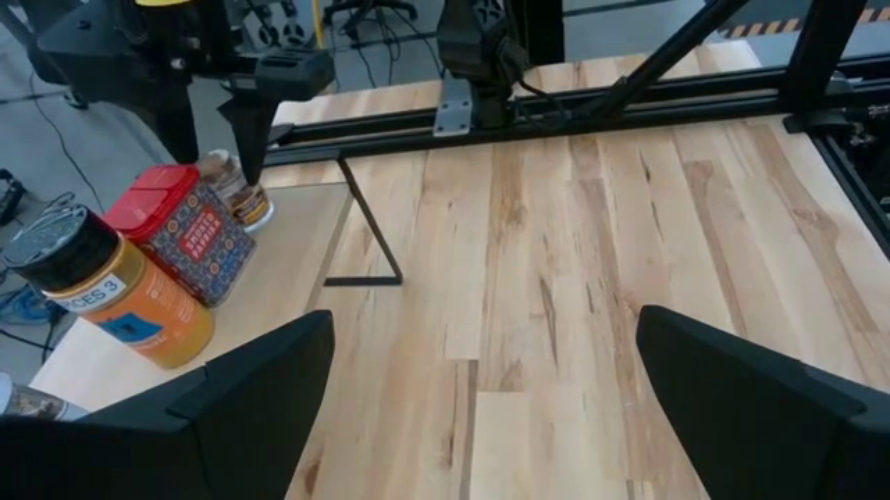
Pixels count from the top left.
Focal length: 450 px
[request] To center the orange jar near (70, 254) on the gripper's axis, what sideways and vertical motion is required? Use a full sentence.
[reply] To center the orange jar near (70, 254) on the tool axis, the gripper moves 20.0 centimetres to the left and 2.1 centimetres down.
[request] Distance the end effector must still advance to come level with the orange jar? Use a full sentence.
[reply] Along the gripper's pointing direction, the orange jar lies ahead of the fingertips by 11.3 centimetres.
